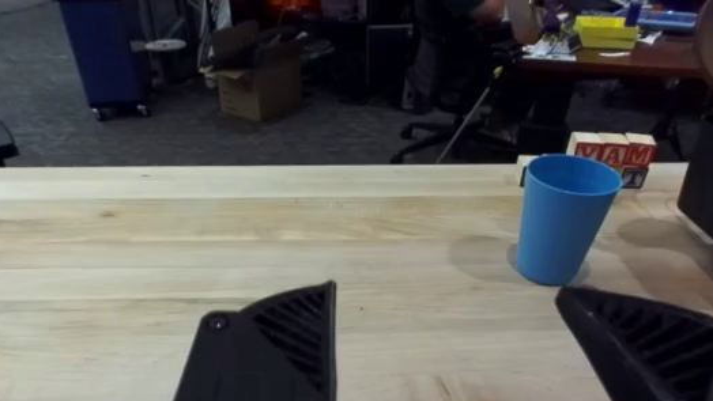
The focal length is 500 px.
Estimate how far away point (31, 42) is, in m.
5.066
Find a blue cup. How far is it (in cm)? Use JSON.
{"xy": [550, 239], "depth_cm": 42.9}
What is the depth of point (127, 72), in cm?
310.9
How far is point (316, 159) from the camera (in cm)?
274.9
